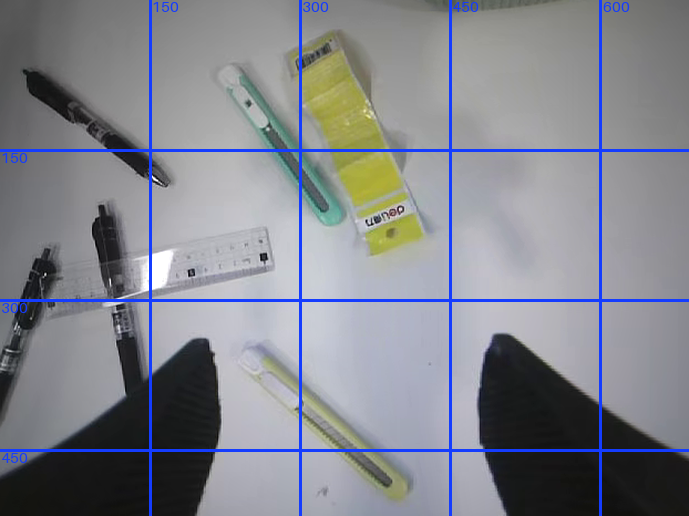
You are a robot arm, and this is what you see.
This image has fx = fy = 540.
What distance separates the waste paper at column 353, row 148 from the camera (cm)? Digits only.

33.5

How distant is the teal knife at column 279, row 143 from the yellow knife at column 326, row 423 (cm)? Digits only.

17.8

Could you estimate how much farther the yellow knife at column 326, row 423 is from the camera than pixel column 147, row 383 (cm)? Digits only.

23.8

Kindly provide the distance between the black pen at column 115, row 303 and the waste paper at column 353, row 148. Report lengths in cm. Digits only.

19.2

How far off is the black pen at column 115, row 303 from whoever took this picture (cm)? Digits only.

37.3

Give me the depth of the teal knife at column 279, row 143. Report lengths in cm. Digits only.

34.8

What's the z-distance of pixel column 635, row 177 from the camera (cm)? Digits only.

30.7

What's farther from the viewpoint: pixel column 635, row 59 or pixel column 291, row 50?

pixel column 291, row 50

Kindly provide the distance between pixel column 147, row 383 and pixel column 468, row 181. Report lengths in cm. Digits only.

26.5

